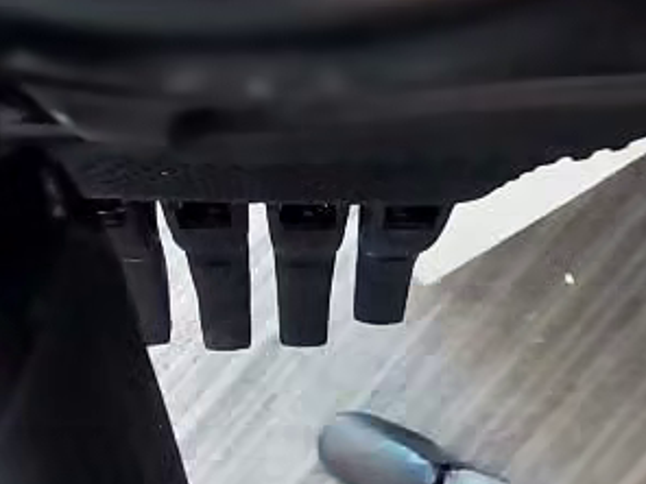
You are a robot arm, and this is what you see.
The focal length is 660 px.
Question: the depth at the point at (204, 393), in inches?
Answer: Approx. 24.6 in.

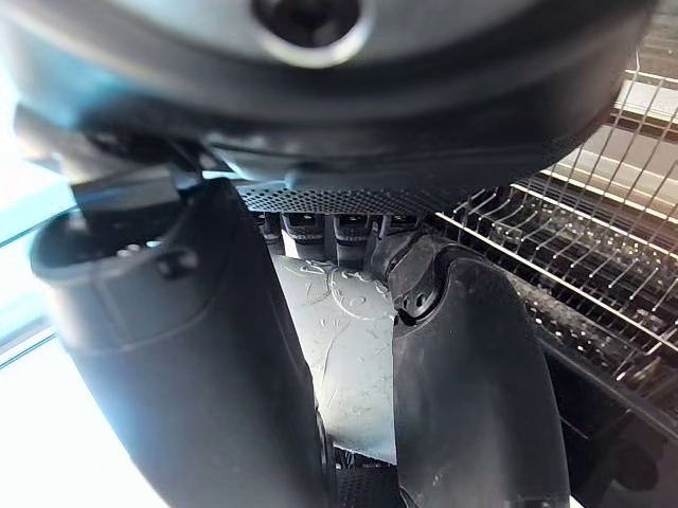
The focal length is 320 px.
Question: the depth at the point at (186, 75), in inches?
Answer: Approx. 1.7 in.

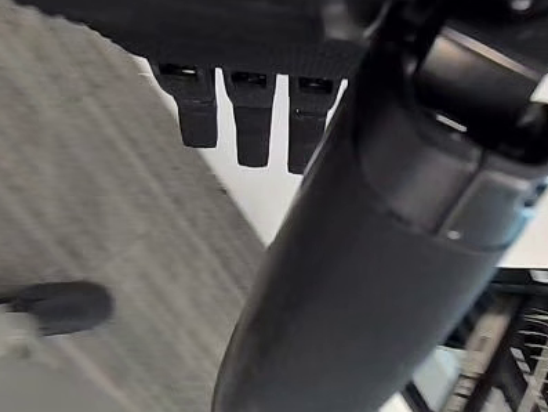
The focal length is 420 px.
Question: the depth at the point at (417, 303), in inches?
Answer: Approx. 2.4 in.

